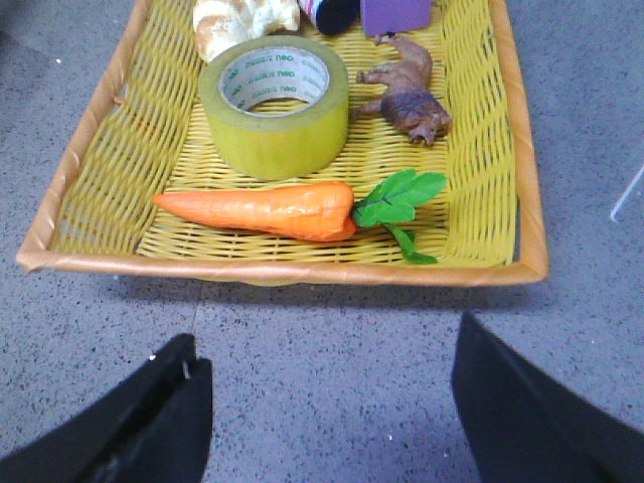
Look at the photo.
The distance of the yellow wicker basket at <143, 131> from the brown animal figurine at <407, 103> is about 20.0 centimetres.
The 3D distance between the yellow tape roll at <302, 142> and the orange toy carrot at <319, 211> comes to 6.4 centimetres.
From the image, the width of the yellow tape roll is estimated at 10.3 centimetres.
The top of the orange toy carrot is 5.6 centimetres above the table.
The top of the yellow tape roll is 6.1 centimetres above the table.
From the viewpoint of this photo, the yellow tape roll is 34.5 centimetres away.
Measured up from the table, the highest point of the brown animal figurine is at 4.2 centimetres.
